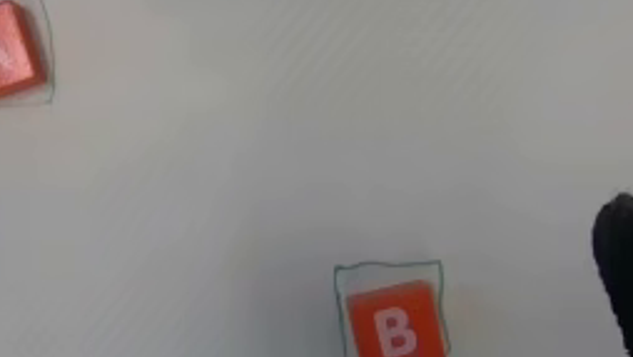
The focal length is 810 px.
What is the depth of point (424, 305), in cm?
28.7
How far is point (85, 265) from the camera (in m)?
0.306
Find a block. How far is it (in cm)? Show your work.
Pixel: (397, 328)
Endpoints: (355, 338), (440, 319)
Size in pixels = sqrt((440 - 355)^2 + (338 - 319)^2) = 87 px
Actual size ≈ 3.1 cm
Depth = focal length * actual size / size in pixels = 810 * 3.1 / 87 = 28.9 cm
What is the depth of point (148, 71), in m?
0.297
